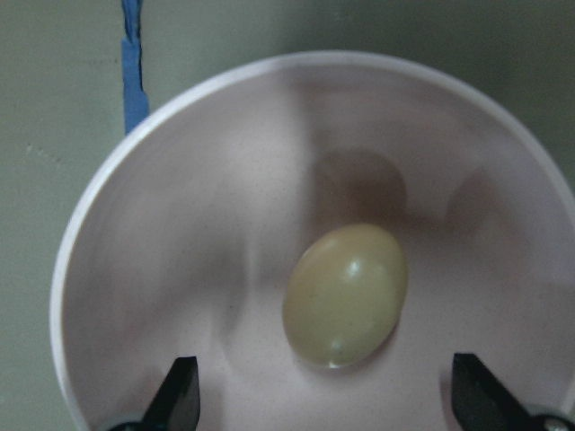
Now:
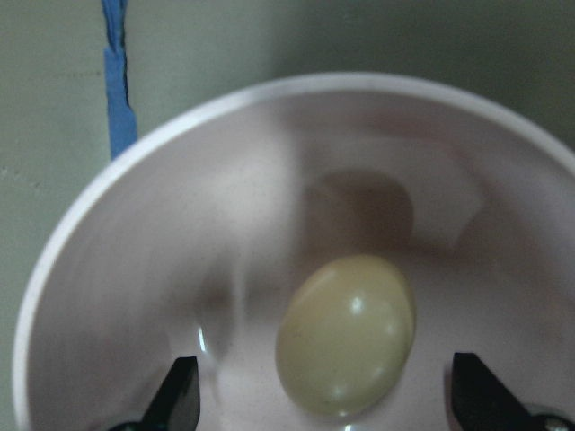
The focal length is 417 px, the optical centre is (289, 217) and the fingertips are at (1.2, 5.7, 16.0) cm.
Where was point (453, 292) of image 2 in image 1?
[439, 261]
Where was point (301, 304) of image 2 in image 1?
[305, 270]
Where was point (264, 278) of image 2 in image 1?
[271, 250]
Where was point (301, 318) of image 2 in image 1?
[304, 282]
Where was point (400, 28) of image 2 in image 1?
[387, 24]
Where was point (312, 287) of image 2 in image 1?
[315, 254]
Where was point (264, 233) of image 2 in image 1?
[272, 207]
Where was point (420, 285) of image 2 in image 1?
[412, 255]
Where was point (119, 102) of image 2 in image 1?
[133, 87]
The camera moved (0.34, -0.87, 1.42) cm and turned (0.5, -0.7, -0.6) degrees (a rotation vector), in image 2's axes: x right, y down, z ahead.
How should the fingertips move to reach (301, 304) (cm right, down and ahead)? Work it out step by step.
In image 1: (305, 270)
Lens distortion: small
Without the rotation = (305, 270) rotated by (-0.5, 0.7, 0.6) degrees = (310, 274)
Disparity in y = 274 - 304 = -30 px
Pixels from centre = 274 - 217 = 57 px
Depth = (focal length * move down - pixels from centre * move ahead) / disparity = (417 * (-0.87) - 57 * 1.42) / (-30) = (-362.79 - 80.94) / (-30) = -443.73 / (-30) = 14.8 cm
Right of the camera = (x - centre x) * depth / focal length = (301 - 289) * 14.8 / 417 = 0.4 cm
Down from the camera = (y - centre y) * depth / focal length = (304 - 217) * 14.8 / 417 = 3.1 cm
From the fingertips = (right, down, depth) - fingertips = (0.4, 3.1, 14.8) - (1.2, 5.7, 16.0) = (-0.8, -2.6, -1.2) cm
Between the fingers? no
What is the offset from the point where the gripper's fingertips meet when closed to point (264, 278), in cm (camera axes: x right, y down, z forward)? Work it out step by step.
In image 1: (271, 250)
Lens distortion: small
Without the rotation = (271, 250) rotated by (-0.5, 0.7, 0.6) degrees = (276, 253)
Disparity in y = 253 - 278 = -25 px
Pixels from centre = 253 - 217 = 36 px
Depth = (focal length * move down - pixels from centre * move ahead) / disparity = (417 * (-0.87) - 36 * 1.42) / (-25) = (-362.79 - 51.12) / (-25) = -413.91 / (-25) = 16.6 cm
Right of the camera = (x - centre x) * depth / focal length = (264 - 289) * 16.6 / 417 = -1.0 cm
Down from the camera = (y - centre y) * depth / focal length = (278 - 217) * 16.6 / 417 = 2.4 cm
From the fingertips = (right, down, depth) - fingertips = (-1.0, 2.4, 16.6) - (1.2, 5.7, 16.0) = (-2.2, -3.3, 0.6) cm
Between the fingers? no
